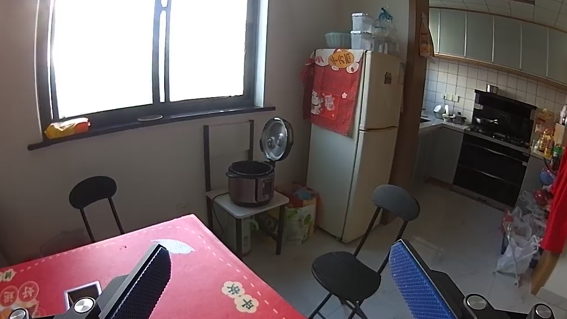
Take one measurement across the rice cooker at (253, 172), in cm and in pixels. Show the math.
Real span ≈ 58.5 cm
Edges: (241, 206), (275, 117)
Apparent span = √((275 - 241)² + (206 - 117)²) = 95 px
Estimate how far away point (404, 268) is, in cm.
10.3
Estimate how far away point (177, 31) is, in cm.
143.5
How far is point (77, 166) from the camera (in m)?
1.160
